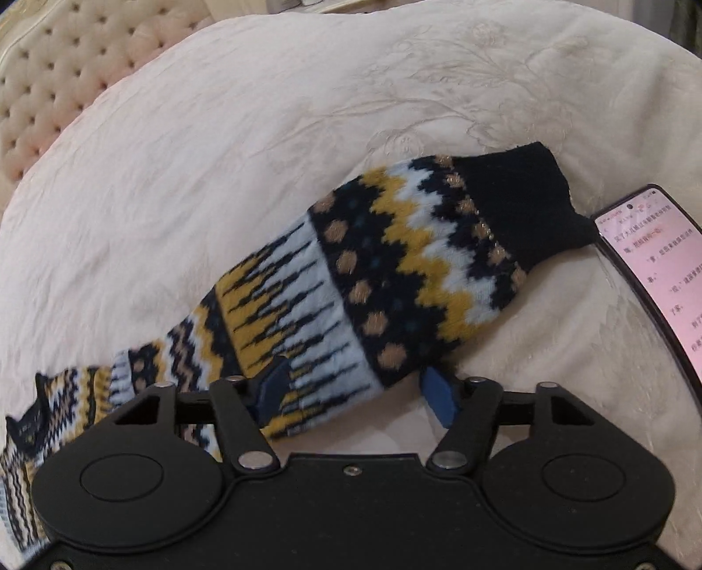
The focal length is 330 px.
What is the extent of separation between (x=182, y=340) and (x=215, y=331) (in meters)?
0.048

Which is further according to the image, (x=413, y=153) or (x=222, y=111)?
(x=222, y=111)

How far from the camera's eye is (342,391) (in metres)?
0.146

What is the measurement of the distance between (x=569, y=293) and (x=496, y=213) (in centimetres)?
5.2

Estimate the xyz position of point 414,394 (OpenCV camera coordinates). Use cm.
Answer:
(3.0, 5.2, 14.8)

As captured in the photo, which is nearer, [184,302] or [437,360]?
[437,360]

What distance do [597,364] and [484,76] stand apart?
201mm

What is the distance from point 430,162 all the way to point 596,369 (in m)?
0.129

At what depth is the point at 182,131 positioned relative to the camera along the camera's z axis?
508 millimetres

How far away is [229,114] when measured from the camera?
0.454 meters

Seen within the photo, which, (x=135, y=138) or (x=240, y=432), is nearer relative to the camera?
(x=240, y=432)

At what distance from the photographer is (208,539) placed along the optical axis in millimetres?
36

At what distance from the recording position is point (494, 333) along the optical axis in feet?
0.439

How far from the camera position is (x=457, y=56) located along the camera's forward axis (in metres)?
0.201

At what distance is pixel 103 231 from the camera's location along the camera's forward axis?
0.419 m

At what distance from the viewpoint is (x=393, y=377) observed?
13.6cm

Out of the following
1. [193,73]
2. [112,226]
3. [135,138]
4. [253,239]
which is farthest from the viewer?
[193,73]

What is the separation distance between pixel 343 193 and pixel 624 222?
161 millimetres

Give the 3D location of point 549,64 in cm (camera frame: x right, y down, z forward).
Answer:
(15.2, -17.2, 17.7)

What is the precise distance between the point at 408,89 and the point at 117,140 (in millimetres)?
863

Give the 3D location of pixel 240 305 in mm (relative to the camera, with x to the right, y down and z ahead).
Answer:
(-69, 12, 197)

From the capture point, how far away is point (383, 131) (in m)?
0.188

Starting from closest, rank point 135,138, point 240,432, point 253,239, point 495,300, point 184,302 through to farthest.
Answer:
point 240,432 → point 495,300 → point 253,239 → point 184,302 → point 135,138
